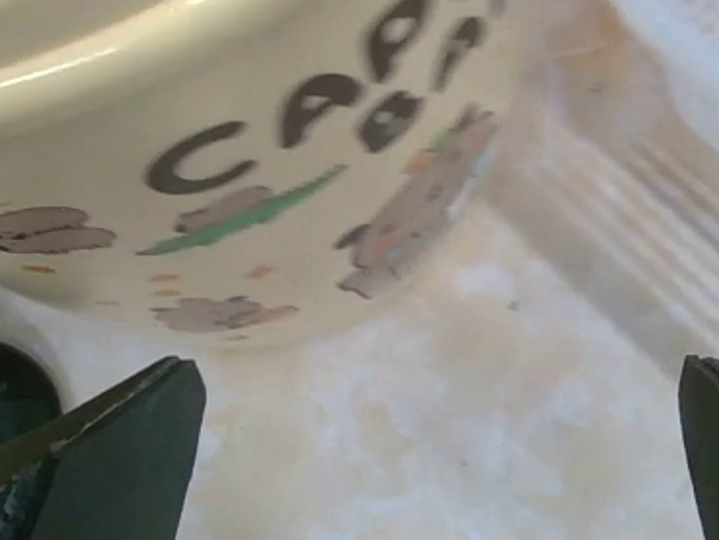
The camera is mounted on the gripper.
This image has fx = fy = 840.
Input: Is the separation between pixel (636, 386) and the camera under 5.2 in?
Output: Nope.
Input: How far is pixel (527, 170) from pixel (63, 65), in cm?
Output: Estimated: 25.0 cm.
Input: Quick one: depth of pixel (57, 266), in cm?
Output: The camera is 18.4 cm from pixel (57, 266).
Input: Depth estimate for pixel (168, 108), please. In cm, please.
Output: That's 13.3 cm.
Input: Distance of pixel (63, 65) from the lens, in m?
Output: It's 0.120 m away.
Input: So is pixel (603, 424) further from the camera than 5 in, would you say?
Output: Yep.
